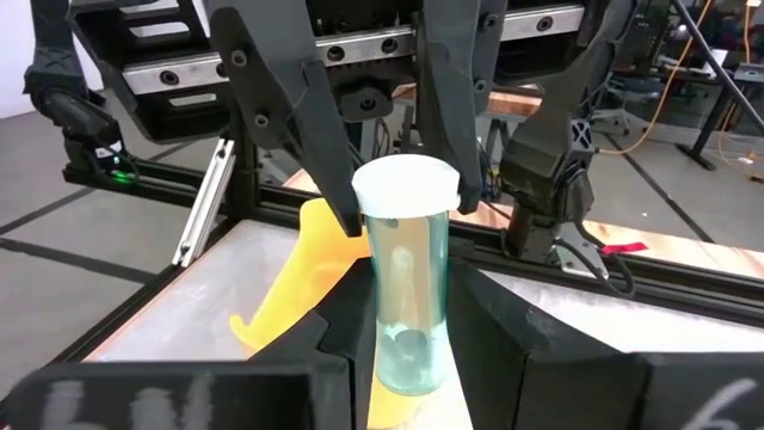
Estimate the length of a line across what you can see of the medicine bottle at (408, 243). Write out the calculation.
Actual size ≈ 6.5 cm
Opposite edges: (404, 154), (416, 396)
Size in pixels = √((416 − 404)² + (396 − 154)²) = 242 px
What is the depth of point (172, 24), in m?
0.136
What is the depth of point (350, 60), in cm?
14.4
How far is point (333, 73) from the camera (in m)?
0.151
